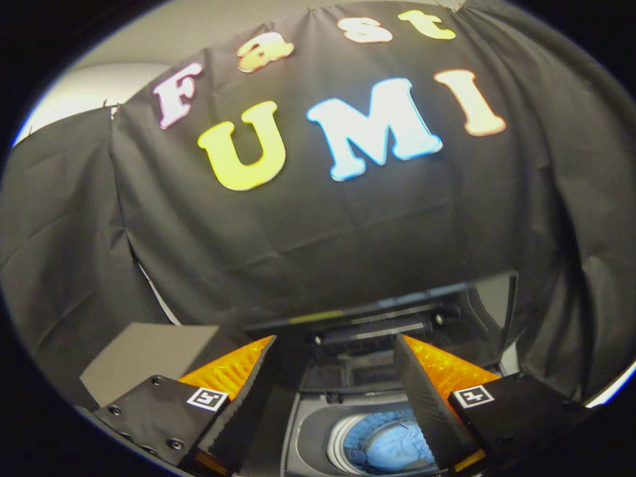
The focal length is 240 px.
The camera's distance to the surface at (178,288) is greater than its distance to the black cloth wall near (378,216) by 126 mm.
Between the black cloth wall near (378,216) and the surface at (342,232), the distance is 129 mm.
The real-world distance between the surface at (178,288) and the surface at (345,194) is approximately 789 mm.
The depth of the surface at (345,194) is 722 mm.
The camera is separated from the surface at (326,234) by 776 mm.
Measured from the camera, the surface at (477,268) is 685 mm away.
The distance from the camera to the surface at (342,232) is 762 mm.
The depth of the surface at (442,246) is 693 mm.
